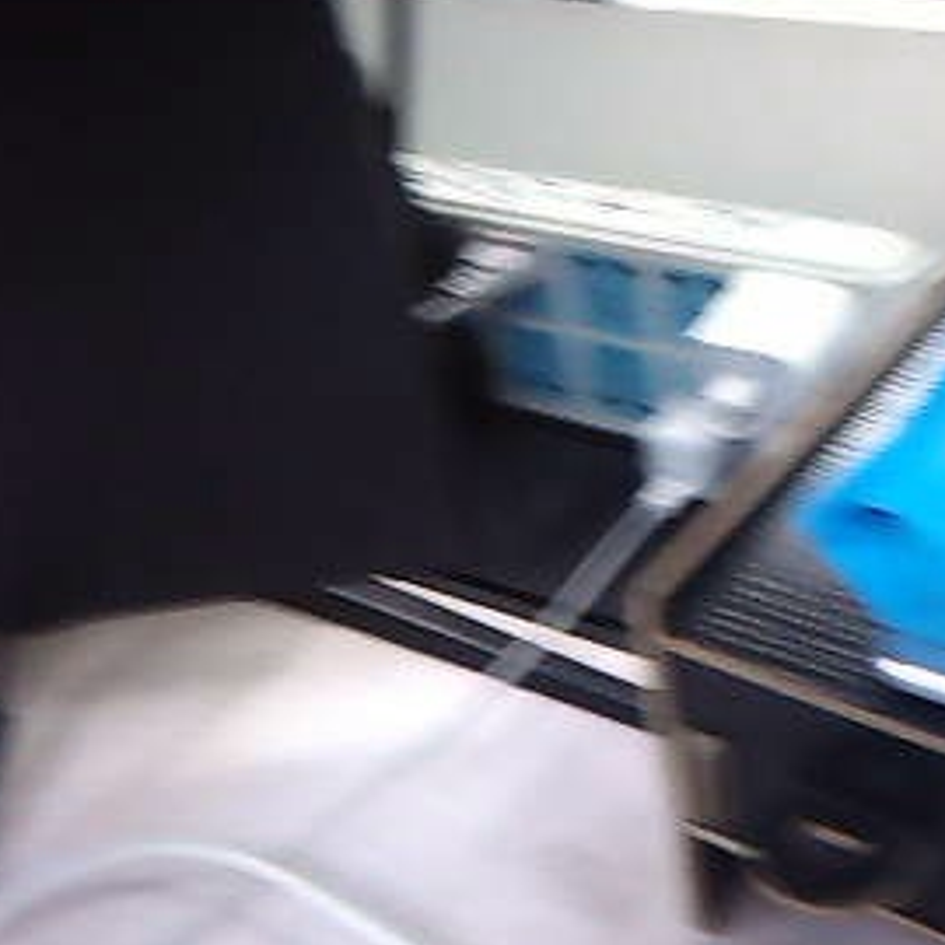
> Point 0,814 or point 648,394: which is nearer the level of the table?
Point 0,814
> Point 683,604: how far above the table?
112 mm
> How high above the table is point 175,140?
202 mm
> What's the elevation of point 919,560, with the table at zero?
143 mm
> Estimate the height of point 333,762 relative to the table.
0 mm
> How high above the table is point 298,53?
220 mm
